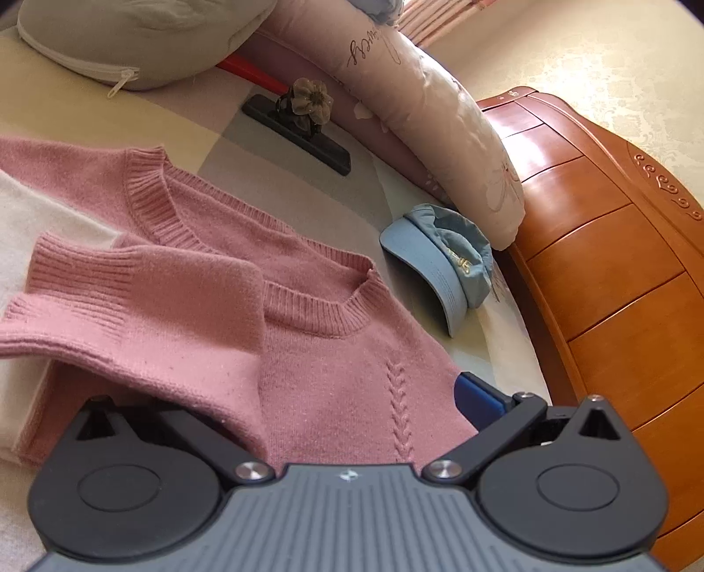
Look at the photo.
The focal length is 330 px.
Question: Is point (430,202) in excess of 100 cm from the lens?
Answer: No

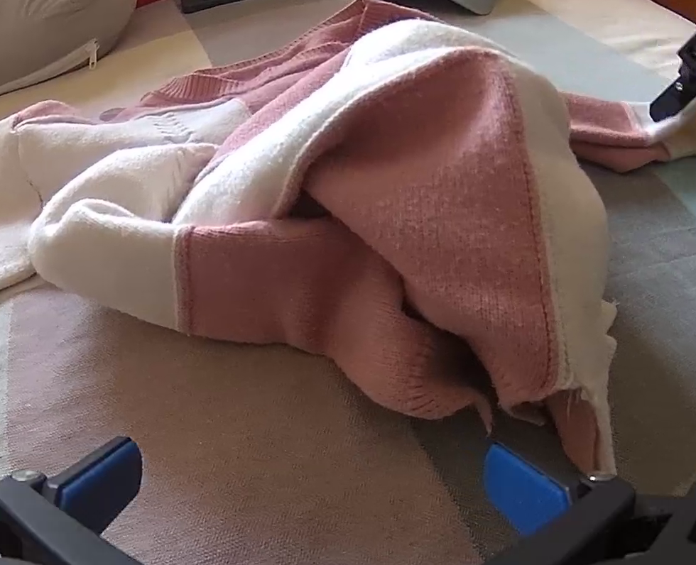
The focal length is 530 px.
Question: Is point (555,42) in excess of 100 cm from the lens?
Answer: No

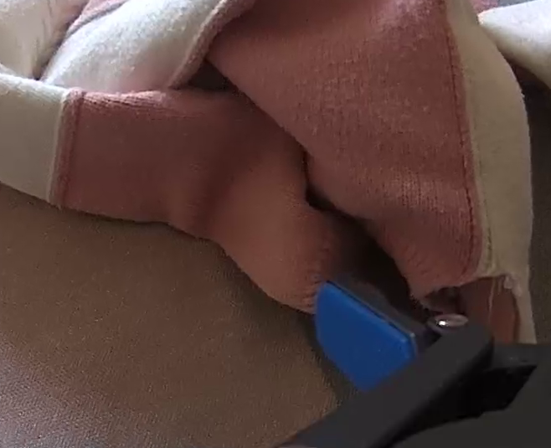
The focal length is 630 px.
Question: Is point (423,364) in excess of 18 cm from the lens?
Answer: No

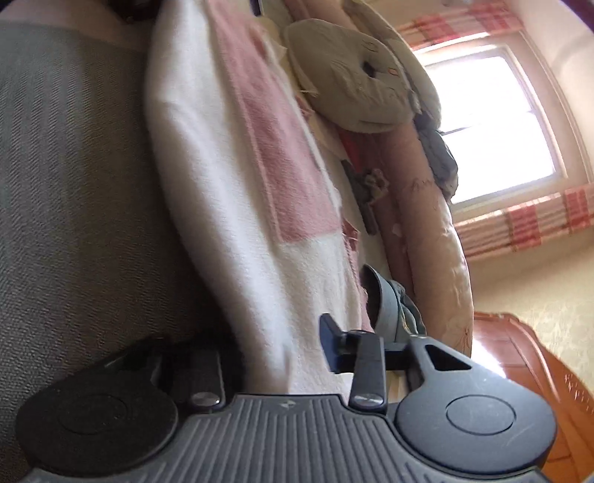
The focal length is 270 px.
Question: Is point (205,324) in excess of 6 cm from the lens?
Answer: Yes

